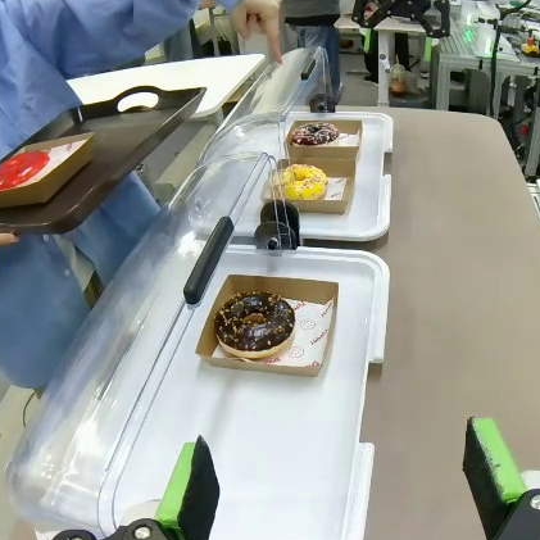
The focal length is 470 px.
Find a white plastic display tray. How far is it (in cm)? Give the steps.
Pixel: (281, 432)
Endpoints: (135, 411), (358, 434)
Size in the image = √((358 - 135)² + (434 - 411)²) = 224 px
Actual size ≈ 23.5 cm
Depth = focal length × actual size / size in the image = 470 × 23.5 / 224 = 49.3 cm
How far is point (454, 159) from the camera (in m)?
0.906
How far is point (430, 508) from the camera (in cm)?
40.9
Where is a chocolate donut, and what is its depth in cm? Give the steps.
Pixel: (255, 320)
Endpoints: (214, 325), (294, 325)
Size in the image = 294 - 214 = 80 px
Actual size ≈ 9.5 cm
Depth = focal length × actual size / size in the image = 470 × 9.5 / 80 = 55.8 cm
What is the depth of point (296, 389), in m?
0.495
